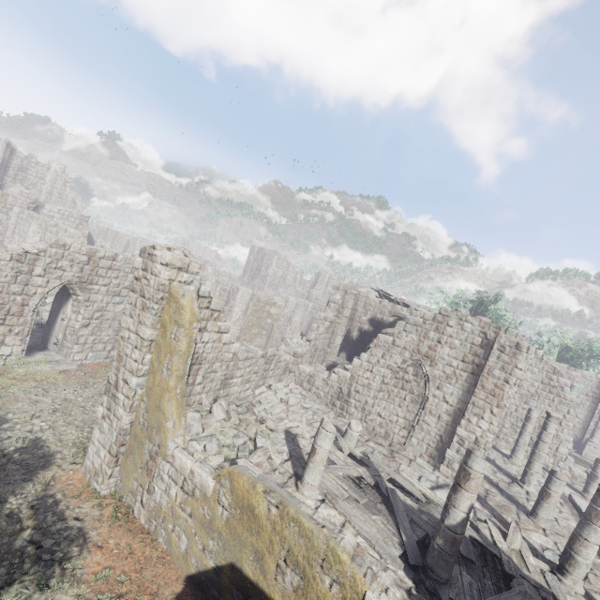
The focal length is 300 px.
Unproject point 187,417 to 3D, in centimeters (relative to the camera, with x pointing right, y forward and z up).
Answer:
(-369, 989, -388)

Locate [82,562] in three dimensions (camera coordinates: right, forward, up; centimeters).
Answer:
(-490, 677, -592)

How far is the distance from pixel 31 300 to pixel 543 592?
20.9 meters

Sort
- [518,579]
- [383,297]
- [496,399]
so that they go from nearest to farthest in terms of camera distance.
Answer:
[518,579] < [496,399] < [383,297]

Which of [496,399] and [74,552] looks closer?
[74,552]

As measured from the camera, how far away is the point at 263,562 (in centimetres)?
622

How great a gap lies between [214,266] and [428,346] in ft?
143

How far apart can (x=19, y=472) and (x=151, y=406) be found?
4.32 metres

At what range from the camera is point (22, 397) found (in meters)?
12.0

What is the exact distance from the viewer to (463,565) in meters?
7.88

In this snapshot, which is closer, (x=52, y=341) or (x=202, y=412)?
(x=202, y=412)

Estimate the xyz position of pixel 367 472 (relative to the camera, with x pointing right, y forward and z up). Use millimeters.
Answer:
(2378, 10641, -6135)

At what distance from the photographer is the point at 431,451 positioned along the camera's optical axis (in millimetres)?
13523

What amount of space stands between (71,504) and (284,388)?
28.2ft

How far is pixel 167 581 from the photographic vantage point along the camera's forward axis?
273 inches

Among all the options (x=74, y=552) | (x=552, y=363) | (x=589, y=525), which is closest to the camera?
(x=74, y=552)

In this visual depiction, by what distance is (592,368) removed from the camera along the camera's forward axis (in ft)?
91.4

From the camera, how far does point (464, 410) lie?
13.2m

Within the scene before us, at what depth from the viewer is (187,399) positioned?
428 inches

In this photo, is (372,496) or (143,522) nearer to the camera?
(143,522)

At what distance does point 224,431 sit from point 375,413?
811 cm

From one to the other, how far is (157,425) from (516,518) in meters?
13.5

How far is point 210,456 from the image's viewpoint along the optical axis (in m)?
8.92
